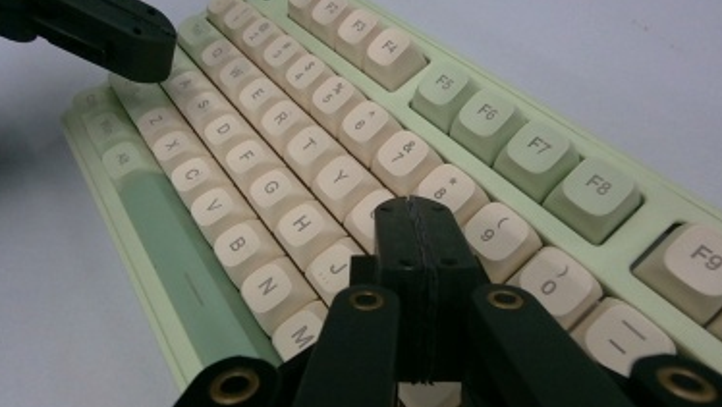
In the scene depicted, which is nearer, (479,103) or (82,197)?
(479,103)

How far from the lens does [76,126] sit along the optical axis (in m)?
0.19

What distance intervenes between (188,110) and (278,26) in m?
0.06

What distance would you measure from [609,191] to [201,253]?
121mm

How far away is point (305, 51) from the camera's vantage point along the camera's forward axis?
0.17 m

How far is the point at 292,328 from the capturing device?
0.11m

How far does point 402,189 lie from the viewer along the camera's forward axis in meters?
0.13

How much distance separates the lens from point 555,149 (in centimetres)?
11.4

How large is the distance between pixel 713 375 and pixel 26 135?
0.30 meters

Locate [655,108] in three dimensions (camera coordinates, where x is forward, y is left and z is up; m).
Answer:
(0.158, -0.114, 0.037)

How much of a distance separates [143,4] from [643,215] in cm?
17.6

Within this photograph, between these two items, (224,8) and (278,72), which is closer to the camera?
(278,72)

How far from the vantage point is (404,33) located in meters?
0.16

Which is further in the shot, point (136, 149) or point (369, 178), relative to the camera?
point (136, 149)

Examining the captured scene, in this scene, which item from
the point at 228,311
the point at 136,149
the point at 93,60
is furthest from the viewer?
the point at 136,149

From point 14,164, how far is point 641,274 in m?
0.28

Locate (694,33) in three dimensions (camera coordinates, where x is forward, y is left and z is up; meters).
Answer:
(0.173, -0.142, 0.072)

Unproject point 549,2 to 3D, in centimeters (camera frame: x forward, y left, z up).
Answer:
(20.2, -9.2, 9.9)

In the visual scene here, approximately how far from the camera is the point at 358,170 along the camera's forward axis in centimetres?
13.4

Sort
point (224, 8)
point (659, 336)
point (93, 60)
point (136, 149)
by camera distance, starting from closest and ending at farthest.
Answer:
point (659, 336) → point (93, 60) → point (136, 149) → point (224, 8)

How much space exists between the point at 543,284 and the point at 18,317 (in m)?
0.20

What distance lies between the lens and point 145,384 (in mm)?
146

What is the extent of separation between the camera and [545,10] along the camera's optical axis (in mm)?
200
